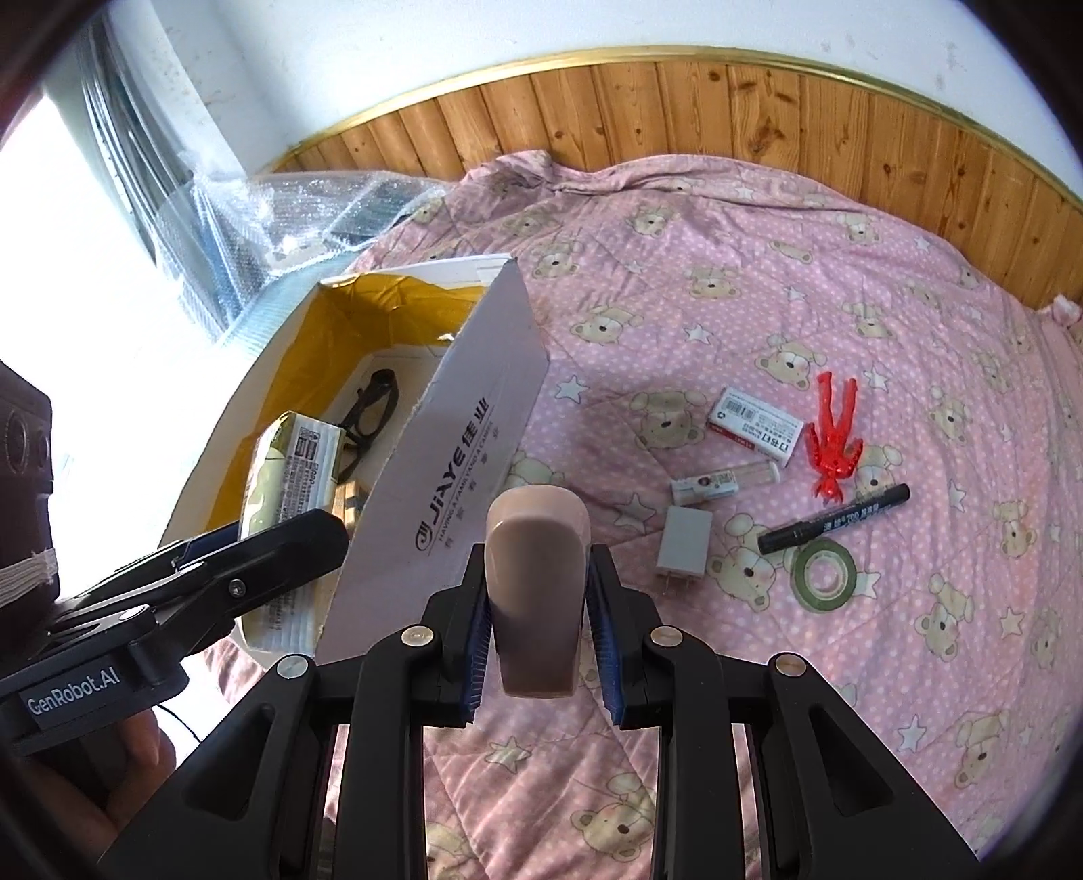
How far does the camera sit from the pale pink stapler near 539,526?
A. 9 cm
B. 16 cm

A

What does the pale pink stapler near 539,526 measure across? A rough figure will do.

2 cm

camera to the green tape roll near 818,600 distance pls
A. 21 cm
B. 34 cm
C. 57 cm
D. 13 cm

A

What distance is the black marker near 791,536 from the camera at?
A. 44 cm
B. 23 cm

B

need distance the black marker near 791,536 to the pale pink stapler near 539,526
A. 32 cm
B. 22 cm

B

